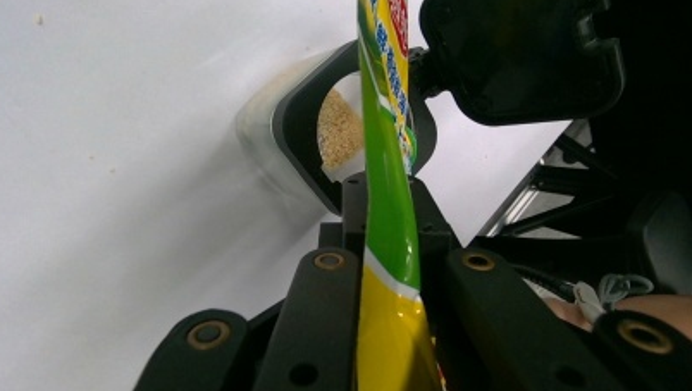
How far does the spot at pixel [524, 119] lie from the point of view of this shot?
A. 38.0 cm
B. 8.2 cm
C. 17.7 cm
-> C
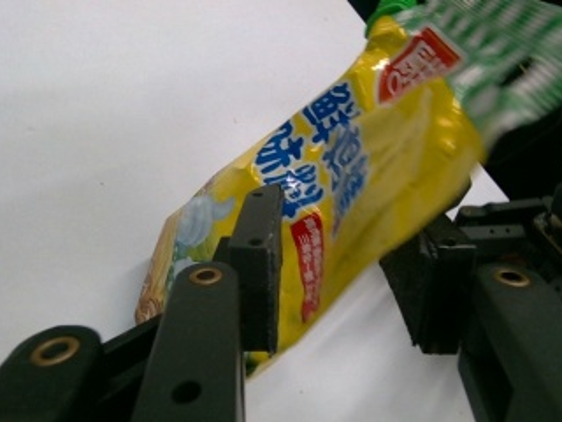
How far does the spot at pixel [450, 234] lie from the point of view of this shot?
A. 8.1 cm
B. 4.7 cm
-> A
